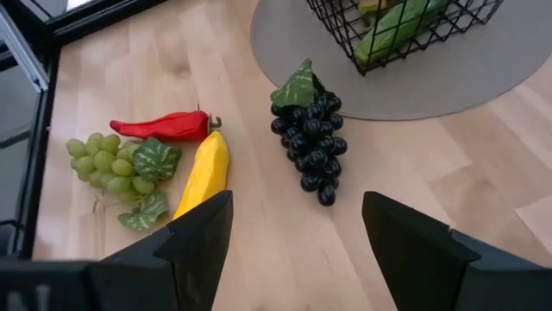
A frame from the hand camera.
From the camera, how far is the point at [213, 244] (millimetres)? 80 mm
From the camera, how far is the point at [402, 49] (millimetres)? 330 mm
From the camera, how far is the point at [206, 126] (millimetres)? 325 mm
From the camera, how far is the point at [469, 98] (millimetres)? 284 mm
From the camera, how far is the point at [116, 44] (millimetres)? 485 mm
